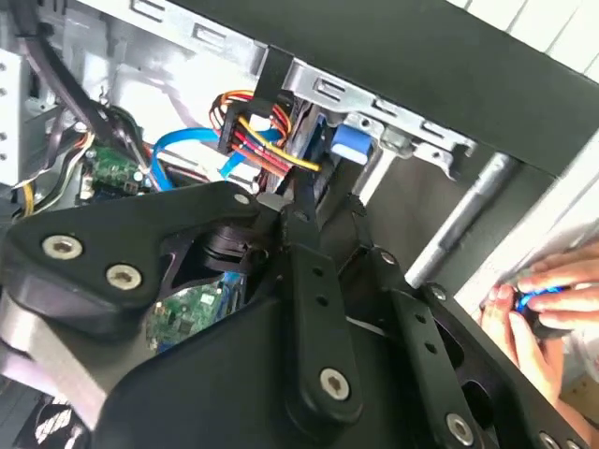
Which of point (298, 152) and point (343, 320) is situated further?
point (298, 152)

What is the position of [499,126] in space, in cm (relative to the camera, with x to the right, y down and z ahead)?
(7.8, -3.7, 14.3)

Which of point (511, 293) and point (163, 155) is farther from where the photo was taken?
point (511, 293)

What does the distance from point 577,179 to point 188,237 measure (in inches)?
15.36

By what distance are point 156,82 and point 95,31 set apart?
7.4 cm

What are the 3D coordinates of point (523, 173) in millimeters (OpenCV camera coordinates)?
(94, -21, 153)

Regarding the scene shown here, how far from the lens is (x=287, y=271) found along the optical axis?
9.0 centimetres

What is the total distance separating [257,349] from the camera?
0.233 feet

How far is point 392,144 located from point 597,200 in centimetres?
31.6

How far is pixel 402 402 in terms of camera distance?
7.3cm

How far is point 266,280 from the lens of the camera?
4.00 inches

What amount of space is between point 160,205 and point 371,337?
59 millimetres

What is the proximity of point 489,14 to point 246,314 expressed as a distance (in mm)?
308

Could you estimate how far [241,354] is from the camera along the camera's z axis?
68 millimetres

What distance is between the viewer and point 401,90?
137 mm

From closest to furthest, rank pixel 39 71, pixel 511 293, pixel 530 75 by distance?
pixel 530 75, pixel 39 71, pixel 511 293

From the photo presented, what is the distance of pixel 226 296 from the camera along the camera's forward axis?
388 millimetres

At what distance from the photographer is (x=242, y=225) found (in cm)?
10.4

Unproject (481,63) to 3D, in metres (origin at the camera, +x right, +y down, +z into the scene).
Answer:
(0.066, -0.057, 0.132)

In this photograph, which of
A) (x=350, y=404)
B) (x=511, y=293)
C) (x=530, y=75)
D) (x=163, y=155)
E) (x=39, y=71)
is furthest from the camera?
(x=511, y=293)

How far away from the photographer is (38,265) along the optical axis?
2.39 inches

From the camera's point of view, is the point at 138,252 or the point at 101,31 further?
the point at 101,31
